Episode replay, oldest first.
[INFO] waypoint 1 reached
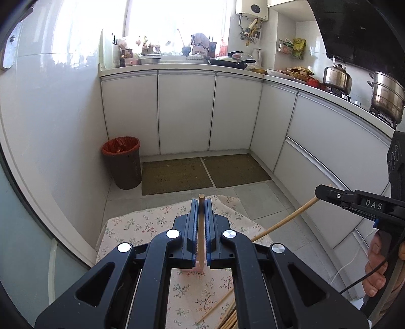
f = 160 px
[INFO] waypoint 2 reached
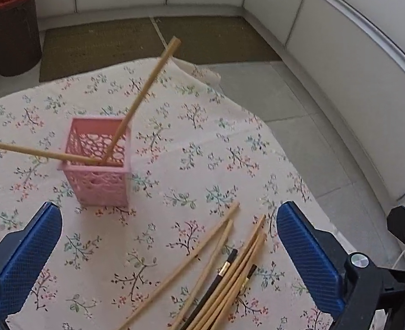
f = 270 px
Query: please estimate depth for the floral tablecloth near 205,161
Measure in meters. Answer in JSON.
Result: {"value_m": 0.406}
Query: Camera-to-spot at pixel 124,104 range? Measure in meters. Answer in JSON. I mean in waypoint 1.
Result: {"value_m": 0.913}
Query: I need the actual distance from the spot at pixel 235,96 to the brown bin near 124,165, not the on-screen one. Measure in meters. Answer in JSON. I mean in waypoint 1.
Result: {"value_m": 0.922}
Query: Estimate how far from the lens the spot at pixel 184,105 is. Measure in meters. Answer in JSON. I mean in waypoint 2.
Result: {"value_m": 0.459}
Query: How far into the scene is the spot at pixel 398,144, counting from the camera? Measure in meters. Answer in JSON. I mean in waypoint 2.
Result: {"value_m": 0.619}
